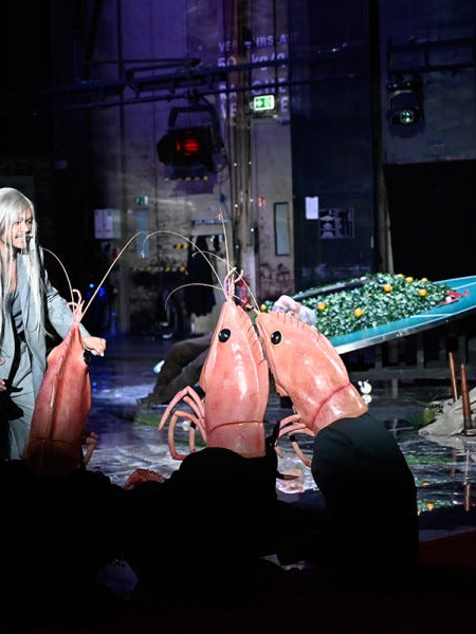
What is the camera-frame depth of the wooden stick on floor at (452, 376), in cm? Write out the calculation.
Opposite edges: (450, 351), (456, 401)
Physical size across the view ≈ 36.6 cm
Size in the image = √((456 - 450)² + (401 - 351)²) = 50 px
Focal length ≈ 1190 px
Depth = focal length · physical size / size in the image = 1190 · 36.6 / 50 = 871.1 cm
